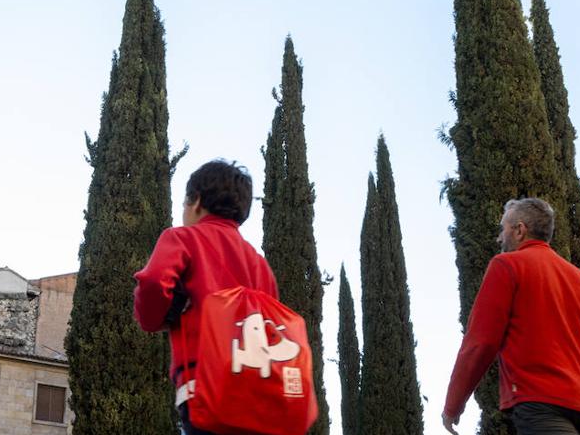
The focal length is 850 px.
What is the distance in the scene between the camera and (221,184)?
3432 mm

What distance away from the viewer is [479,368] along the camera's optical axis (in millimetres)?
3968

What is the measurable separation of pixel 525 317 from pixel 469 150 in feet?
34.1

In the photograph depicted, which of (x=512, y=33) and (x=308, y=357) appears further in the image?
(x=512, y=33)

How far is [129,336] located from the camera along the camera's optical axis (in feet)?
60.0

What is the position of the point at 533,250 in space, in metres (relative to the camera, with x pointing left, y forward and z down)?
(-1.14, 4.26, 0.16)

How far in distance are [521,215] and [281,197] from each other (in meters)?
21.2

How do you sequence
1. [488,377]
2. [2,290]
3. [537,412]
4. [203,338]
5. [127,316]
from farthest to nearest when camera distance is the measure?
[2,290], [127,316], [488,377], [537,412], [203,338]

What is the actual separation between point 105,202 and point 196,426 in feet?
58.3

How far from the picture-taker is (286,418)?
275 cm

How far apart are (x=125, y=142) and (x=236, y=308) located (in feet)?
60.9

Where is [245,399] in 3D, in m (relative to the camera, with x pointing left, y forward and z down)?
(0.14, 2.70, 0.58)

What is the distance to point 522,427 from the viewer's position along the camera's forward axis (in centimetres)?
391

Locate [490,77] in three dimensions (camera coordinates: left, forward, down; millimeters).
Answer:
(-3131, 14418, -2196)

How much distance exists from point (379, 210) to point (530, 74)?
17.6 m

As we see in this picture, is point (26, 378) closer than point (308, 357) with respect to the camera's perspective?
No

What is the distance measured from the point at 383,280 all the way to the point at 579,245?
635 inches

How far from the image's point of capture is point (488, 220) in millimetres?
13314

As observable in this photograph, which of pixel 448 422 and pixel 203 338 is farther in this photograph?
pixel 448 422

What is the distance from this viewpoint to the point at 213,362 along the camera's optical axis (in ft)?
8.94

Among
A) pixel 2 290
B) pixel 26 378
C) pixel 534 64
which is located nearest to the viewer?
pixel 534 64

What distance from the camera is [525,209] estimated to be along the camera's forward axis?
4.47 meters

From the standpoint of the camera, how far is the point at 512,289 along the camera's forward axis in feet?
13.3
